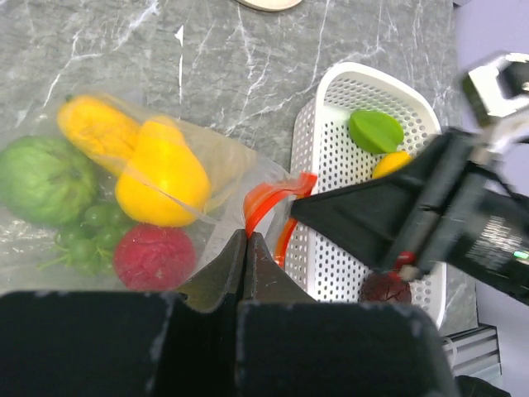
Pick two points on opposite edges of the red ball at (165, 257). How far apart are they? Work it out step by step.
Real size ≈ 6.8 cm
Edges: (114, 257), (195, 257)
Size in the image = 195 - 114 = 81 px
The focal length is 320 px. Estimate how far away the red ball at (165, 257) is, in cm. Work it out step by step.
Distance from the camera = focal length · real size / size in the image = 320 · 6.8 / 81 = 26.9 cm
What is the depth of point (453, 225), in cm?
18.5
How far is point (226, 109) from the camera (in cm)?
40.4
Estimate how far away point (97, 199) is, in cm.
28.7
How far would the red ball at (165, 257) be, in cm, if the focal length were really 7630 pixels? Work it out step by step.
Distance from the camera = focal length · real size / size in the image = 7630 · 6.8 / 81 = 640.5 cm
